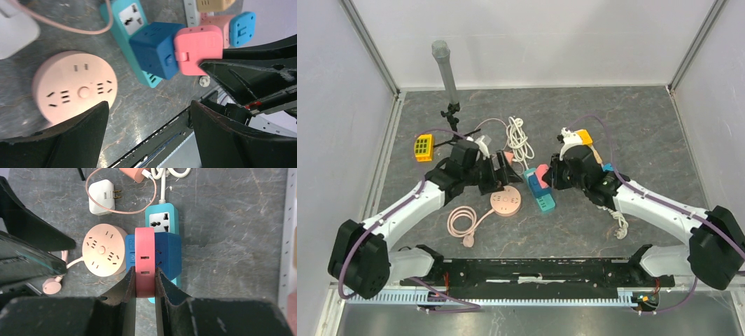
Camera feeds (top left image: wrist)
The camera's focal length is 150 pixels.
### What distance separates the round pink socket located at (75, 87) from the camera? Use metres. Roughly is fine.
0.19 m

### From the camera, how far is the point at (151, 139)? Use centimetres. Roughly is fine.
38 cm

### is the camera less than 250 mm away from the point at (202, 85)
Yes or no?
No

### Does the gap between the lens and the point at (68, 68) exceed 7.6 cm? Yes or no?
Yes

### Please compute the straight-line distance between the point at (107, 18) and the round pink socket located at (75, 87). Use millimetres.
104 mm

